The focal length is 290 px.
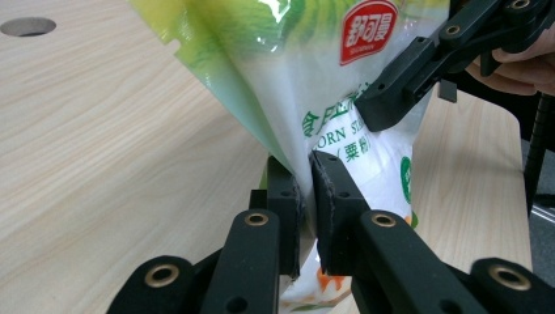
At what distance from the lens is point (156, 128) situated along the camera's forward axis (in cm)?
23.4

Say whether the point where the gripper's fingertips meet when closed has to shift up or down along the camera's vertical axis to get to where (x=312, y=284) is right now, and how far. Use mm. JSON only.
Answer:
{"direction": "down", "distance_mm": 35}

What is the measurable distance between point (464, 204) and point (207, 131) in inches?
8.61

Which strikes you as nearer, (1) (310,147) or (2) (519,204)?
(1) (310,147)

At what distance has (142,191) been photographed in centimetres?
19.4

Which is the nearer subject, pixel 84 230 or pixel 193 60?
pixel 193 60

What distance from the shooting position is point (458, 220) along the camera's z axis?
216 mm

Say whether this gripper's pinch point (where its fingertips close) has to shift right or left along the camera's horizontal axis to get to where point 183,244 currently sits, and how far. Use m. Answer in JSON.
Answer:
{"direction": "left", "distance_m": 0.067}

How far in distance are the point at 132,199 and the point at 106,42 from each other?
0.709 feet

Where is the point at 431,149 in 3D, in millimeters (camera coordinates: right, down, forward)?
(145, -7, 268)

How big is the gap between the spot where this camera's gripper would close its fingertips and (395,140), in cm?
4.9

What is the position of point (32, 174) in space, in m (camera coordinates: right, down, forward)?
(-0.166, 0.012, 0.190)

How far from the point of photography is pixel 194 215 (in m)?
0.188

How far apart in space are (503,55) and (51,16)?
1.428 ft

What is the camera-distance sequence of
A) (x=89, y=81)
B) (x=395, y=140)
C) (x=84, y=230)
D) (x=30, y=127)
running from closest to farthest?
(x=395, y=140) < (x=84, y=230) < (x=30, y=127) < (x=89, y=81)

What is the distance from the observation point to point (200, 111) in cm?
25.5

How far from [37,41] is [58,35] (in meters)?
0.020

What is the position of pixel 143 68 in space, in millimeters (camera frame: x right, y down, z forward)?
(-136, -90, 287)

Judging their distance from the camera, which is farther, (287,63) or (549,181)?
(549,181)

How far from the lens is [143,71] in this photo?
283 millimetres

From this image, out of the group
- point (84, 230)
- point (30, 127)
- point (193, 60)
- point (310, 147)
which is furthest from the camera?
point (30, 127)

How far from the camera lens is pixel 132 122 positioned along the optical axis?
235 mm

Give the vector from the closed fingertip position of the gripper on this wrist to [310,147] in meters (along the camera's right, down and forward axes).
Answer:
(0.002, -0.011, -0.015)

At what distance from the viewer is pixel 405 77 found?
0.315ft

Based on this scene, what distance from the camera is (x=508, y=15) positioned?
0.369 ft

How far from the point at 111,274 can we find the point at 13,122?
15.7cm
